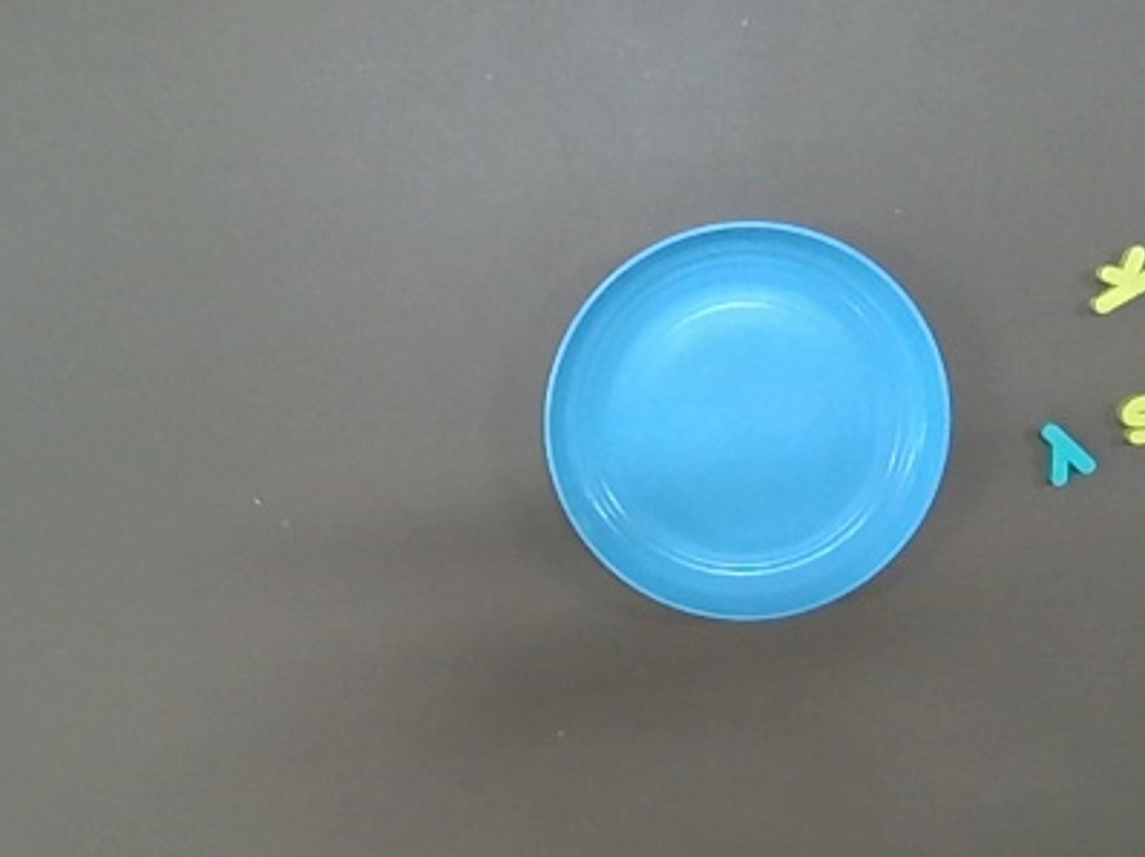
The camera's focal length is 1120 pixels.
- The blue plate at pixel (x=746, y=398) less wide than 9 centimeters? (Y/N)
= N
- What's the depth to the blue plate at pixel (x=746, y=398) (cm)?
= 56.0
